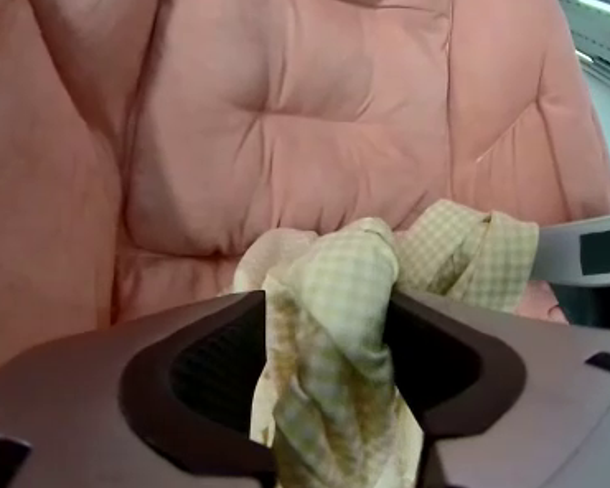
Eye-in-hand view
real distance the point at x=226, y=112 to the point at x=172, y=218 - 10.3 cm.
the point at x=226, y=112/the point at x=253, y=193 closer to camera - The point at x=226, y=112.
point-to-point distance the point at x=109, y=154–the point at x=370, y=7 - 30.4 cm.
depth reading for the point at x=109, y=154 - 15.4 cm.
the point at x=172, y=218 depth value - 20.2 cm.
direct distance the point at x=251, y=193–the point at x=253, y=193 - 0.2 cm.
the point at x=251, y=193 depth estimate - 23.2 cm.
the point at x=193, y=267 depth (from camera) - 23.2 cm.
